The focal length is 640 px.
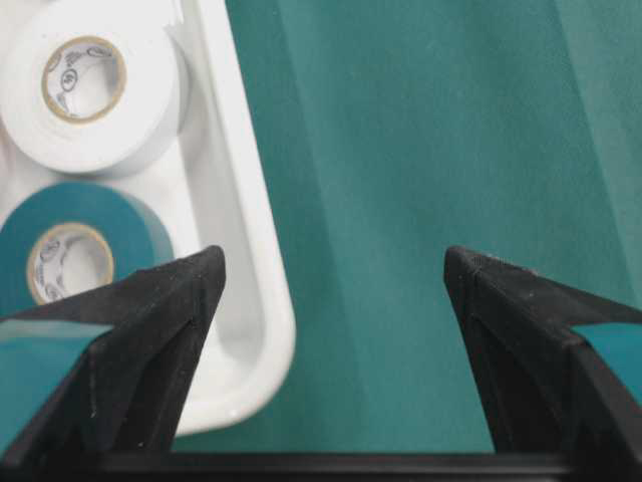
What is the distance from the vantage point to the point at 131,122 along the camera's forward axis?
0.828 ft

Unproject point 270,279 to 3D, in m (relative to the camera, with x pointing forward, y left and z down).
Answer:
(0.214, 0.014, 0.014)

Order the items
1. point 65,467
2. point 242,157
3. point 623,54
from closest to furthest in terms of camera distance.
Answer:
1. point 65,467
2. point 242,157
3. point 623,54

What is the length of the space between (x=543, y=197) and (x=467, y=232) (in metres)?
0.031

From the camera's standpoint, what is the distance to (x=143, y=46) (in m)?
0.255

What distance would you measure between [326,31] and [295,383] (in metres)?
0.144

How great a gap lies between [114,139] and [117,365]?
16.3 centimetres

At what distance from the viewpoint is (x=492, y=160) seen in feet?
0.808

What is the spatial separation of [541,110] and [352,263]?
0.093m

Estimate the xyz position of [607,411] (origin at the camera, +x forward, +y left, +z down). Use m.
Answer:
(0.085, -0.039, 0.023)

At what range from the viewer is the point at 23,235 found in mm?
256

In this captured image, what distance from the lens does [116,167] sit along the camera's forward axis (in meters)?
0.256

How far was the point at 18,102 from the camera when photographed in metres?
0.262

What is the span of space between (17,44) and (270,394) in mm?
180

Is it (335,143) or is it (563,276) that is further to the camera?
(335,143)

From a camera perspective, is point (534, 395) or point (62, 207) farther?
point (62, 207)

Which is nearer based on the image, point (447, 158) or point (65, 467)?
point (65, 467)

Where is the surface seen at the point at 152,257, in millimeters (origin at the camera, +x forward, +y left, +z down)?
(246, 61, 8)

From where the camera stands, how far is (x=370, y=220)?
252mm

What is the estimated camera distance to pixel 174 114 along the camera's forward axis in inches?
10.22

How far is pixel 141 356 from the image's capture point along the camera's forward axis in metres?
0.119

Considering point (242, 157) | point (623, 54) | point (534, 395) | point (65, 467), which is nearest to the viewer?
point (65, 467)

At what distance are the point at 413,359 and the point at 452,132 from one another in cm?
9.0
